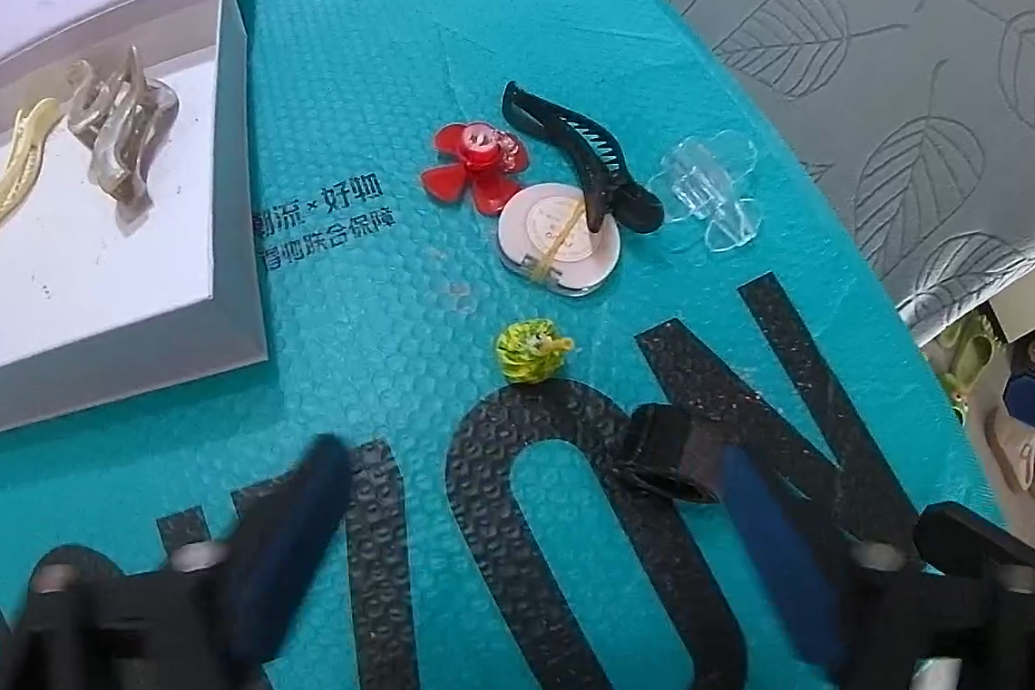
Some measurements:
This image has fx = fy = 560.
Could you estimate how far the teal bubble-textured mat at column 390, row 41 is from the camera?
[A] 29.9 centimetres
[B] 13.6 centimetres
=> [A] 29.9 centimetres
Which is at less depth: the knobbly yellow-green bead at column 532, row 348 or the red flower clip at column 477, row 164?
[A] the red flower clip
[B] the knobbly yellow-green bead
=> [B] the knobbly yellow-green bead
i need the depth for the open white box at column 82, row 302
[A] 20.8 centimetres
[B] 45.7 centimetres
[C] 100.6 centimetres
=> [A] 20.8 centimetres
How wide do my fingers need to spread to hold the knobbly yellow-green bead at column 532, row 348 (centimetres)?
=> 2.9 centimetres
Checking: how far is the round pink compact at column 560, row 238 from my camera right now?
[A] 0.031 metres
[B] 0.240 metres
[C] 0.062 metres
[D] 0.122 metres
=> [B] 0.240 metres
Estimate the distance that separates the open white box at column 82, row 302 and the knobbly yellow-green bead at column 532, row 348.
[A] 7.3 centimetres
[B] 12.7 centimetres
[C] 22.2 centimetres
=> [C] 22.2 centimetres
